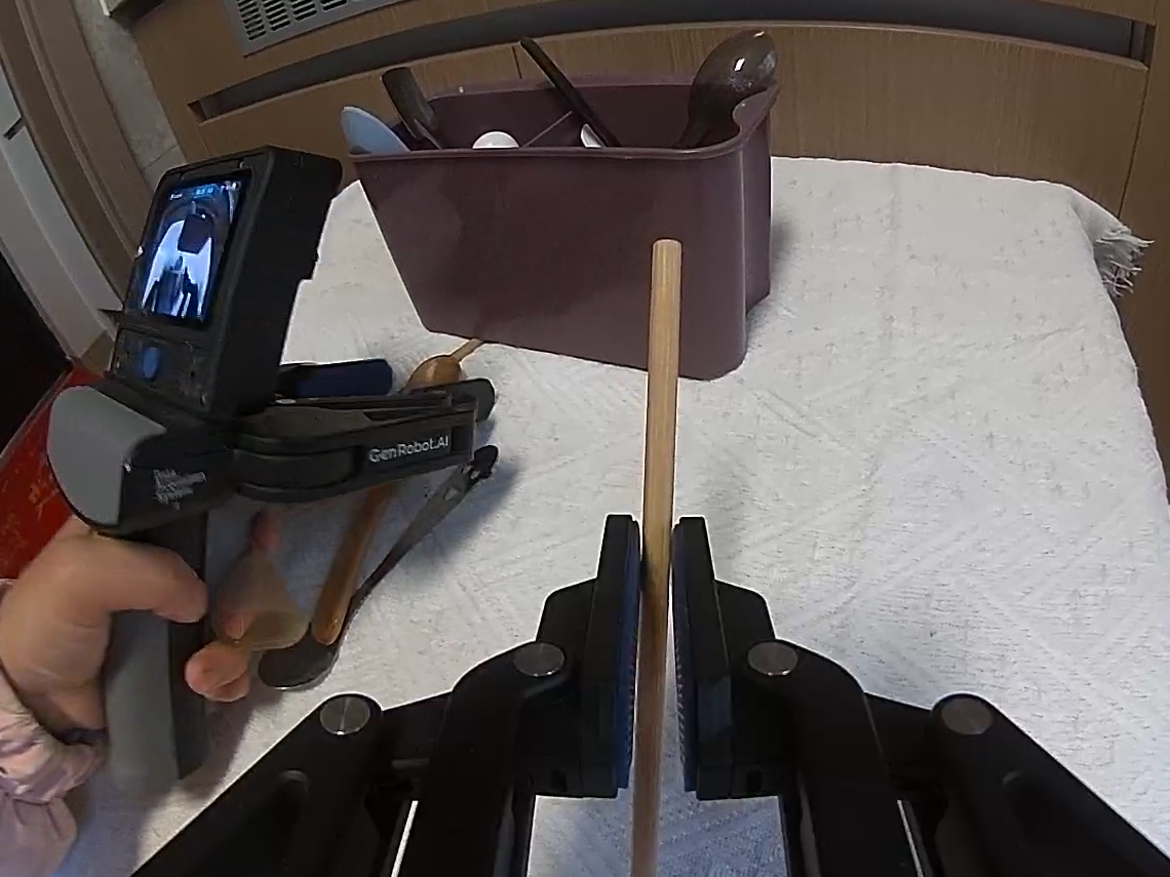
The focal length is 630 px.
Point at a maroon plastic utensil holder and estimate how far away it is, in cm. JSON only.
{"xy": [524, 246], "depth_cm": 25.4}
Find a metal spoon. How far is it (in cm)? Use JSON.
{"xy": [741, 66], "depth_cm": 24.1}
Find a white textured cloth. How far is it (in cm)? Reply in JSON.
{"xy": [924, 464], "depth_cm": 22.2}
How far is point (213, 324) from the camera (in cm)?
13.6
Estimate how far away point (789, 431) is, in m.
0.245
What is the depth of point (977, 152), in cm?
36.3
